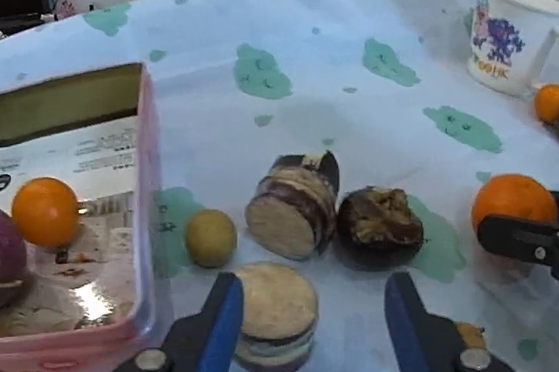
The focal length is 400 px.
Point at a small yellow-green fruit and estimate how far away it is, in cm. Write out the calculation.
Location: (210, 236)
Endpoints: (210, 209), (210, 268)
Size in the image = 268 - 209 = 59 px
Real size ≈ 2.7 cm
Distance from the camera = focal length · real size / size in the image = 400 · 2.7 / 59 = 18.3 cm
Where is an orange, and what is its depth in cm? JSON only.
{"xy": [43, 206], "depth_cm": 16.5}
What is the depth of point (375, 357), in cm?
15.5
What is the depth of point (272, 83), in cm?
32.6
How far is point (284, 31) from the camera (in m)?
0.339
